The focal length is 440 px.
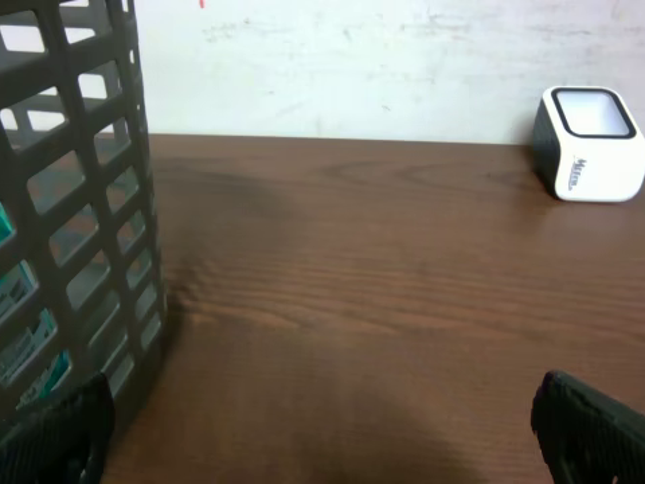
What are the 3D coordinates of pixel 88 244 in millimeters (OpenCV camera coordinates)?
(-99, 1, 184)

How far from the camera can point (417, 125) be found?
58.5 cm

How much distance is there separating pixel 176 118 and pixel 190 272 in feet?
1.084

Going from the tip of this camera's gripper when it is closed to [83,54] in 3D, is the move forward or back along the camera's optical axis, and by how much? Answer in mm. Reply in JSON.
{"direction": "forward", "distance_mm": 68}

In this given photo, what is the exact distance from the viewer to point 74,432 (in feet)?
0.275

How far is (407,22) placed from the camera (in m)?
0.514

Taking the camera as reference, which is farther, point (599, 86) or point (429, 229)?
point (599, 86)

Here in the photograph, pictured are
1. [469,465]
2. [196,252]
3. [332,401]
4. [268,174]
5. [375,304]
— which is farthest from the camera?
[268,174]

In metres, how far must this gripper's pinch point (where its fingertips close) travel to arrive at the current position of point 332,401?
0.184

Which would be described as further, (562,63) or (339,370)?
(562,63)

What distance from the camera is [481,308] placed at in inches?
13.10

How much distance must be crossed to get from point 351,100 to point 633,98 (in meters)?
0.351

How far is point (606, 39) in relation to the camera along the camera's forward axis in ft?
1.654

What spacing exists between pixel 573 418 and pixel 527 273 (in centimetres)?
31.4

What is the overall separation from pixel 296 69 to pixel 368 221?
0.823 ft

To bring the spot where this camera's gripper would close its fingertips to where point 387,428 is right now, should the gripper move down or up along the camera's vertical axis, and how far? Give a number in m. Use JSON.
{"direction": "down", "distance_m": 0.075}

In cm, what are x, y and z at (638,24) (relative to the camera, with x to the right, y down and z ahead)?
(36.0, -24.7, 49.2)

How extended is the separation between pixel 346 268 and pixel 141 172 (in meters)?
0.197

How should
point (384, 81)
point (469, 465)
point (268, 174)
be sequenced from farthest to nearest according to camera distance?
1. point (384, 81)
2. point (268, 174)
3. point (469, 465)

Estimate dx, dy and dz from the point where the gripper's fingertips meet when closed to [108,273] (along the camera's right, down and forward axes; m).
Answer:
(-0.099, -0.019, 0.108)

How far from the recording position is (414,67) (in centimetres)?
54.2

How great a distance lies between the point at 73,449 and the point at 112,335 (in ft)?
0.470

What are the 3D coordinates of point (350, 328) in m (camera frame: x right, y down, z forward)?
(0.020, 0.063, 0.316)

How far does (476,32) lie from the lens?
51.3 cm

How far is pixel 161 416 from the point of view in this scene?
0.850 ft

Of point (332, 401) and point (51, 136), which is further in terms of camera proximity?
point (332, 401)

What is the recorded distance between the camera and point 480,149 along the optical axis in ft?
1.853
